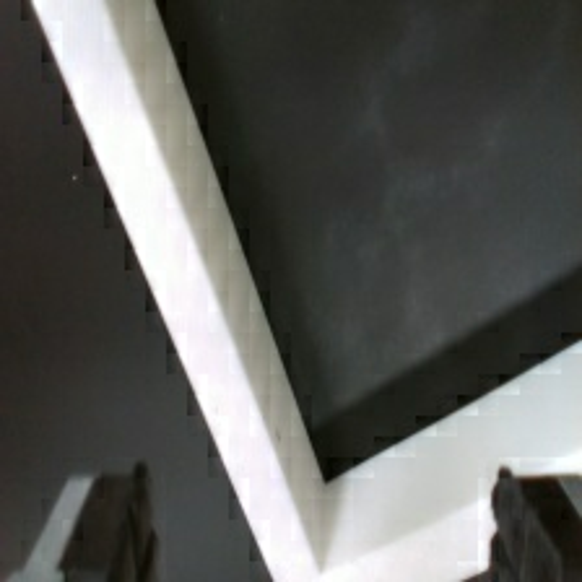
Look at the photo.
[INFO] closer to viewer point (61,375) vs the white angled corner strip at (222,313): the white angled corner strip at (222,313)
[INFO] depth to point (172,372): 18.7 centimetres
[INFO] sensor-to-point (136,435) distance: 19.9 centimetres
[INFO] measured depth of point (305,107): 14.9 centimetres
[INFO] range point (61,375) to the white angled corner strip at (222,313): 10.0 centimetres
